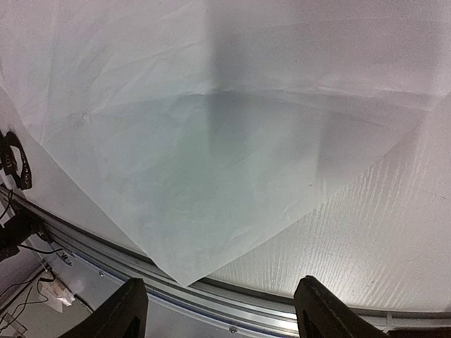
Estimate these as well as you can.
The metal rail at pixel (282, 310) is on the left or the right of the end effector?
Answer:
Confirmed: right.
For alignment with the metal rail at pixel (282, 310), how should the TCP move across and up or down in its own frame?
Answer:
Shift 0.061 metres right and 0.136 metres down.
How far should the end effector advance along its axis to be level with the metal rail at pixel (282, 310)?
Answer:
Approx. 0.066 metres.
